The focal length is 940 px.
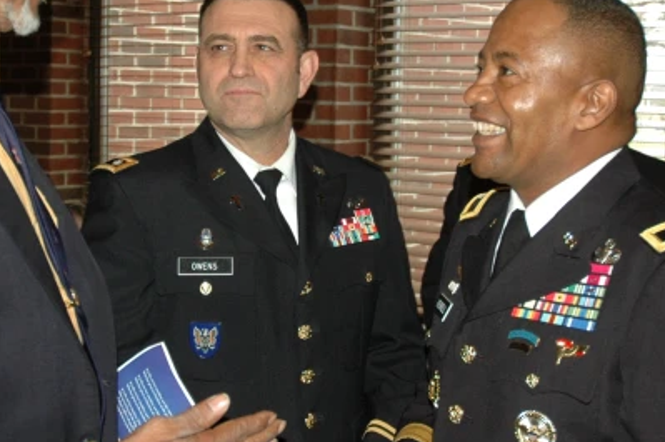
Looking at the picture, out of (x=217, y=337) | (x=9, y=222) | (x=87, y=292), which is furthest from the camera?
(x=217, y=337)

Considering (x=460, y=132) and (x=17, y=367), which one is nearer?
(x=17, y=367)

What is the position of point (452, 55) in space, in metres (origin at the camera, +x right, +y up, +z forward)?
(0.50, 0.68, 3.87)

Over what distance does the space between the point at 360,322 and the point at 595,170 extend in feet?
2.79

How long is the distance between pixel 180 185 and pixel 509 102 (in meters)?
0.90

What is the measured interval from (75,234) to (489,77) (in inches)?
30.8

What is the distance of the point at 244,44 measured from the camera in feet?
7.61

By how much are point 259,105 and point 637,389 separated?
1.21 m

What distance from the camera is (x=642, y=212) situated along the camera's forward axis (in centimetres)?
156

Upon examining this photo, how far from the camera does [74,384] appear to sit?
1.32 m

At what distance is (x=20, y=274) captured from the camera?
1.24 metres

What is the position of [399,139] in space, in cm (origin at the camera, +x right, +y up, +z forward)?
(29, 36, 406)

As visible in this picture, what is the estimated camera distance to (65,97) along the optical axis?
5.01 metres

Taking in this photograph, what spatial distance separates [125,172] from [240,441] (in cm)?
104

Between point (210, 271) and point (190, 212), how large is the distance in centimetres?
15

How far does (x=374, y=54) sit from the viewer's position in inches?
161

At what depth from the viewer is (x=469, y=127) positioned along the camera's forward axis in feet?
12.6

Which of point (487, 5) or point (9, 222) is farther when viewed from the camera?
point (487, 5)

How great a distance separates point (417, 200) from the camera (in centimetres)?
400

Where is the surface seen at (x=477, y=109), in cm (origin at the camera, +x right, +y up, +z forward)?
(26, 20, 172)

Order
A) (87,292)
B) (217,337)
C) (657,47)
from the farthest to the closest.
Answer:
(657,47)
(217,337)
(87,292)

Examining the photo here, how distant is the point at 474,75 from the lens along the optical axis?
382cm
